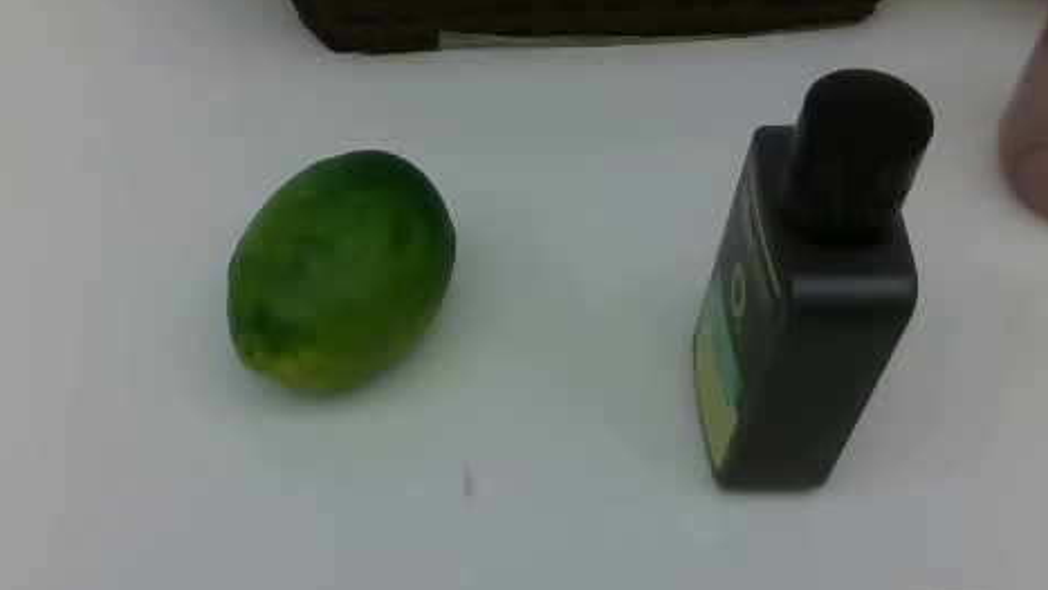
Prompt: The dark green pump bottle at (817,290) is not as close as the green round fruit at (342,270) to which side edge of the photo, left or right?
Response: left

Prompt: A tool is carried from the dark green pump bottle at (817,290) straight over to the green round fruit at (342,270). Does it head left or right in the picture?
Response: left

